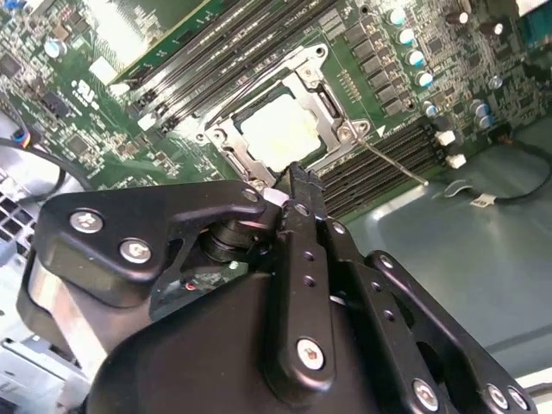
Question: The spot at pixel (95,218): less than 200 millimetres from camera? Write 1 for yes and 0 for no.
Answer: 1

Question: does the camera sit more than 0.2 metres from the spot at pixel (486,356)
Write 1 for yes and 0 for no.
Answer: 0

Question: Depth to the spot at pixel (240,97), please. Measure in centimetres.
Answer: It's 21.5 centimetres away.

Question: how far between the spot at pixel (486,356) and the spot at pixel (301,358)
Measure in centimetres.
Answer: Straight line: 6.1 centimetres.

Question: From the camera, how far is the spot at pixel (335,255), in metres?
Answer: Estimated at 0.107 metres.

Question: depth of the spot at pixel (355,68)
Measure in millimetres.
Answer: The spot at pixel (355,68) sits about 208 millimetres away.

